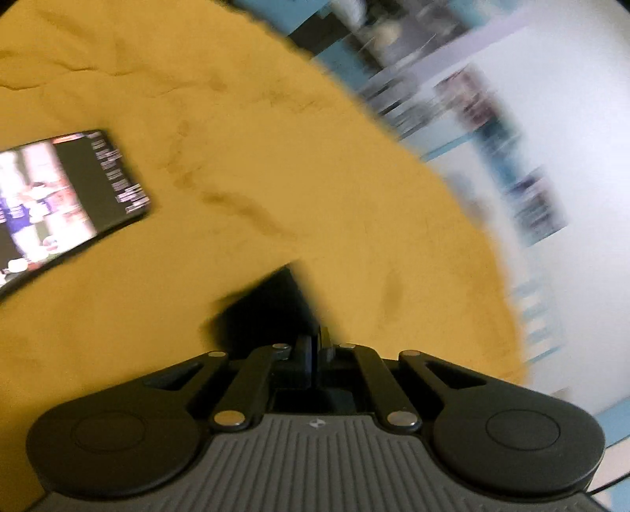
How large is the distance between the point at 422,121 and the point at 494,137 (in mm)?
517

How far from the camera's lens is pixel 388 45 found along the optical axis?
4.762 ft

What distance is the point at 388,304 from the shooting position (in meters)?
0.327

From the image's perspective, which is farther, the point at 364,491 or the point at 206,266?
the point at 206,266

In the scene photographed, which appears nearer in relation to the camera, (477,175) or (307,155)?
(307,155)

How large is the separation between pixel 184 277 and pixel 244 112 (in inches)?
7.06

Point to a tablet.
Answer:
(59, 196)

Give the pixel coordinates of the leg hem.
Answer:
(267,303)

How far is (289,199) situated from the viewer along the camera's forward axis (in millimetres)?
246

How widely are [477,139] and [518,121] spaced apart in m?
0.355

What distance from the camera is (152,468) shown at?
42 mm

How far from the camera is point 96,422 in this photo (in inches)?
1.95

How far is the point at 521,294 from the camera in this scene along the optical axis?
1641mm

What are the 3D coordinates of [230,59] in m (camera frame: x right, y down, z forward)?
(-0.089, -0.212, 0.249)

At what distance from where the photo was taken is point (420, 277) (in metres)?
0.455

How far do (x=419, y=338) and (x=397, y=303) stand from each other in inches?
2.67

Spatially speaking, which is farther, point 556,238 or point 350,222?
point 556,238

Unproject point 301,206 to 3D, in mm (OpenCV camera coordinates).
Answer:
(-11, -48, 257)

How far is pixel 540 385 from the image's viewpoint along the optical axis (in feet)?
5.234
